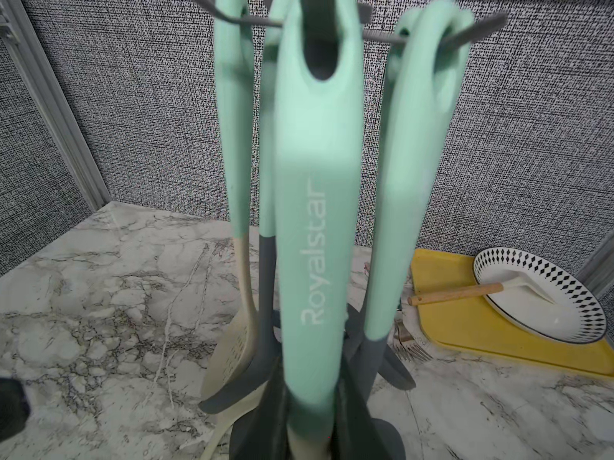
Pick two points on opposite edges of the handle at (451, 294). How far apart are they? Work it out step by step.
Physical size ≈ 17.1 cm
Edge pixels: (408, 301), (503, 286)
Size in the image = √((503 - 408)² + (301 - 286)²) = 96 px
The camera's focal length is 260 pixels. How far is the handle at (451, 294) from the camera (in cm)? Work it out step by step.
Depth = focal length · physical size / size in the image = 260 · 17.1 / 96 = 46.3 cm
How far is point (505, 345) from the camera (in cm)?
43.2
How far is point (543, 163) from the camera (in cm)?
46.0
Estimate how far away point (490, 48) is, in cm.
39.0
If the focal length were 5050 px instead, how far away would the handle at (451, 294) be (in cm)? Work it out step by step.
Depth = focal length · physical size / size in the image = 5050 · 17.1 / 96 = 899.5 cm
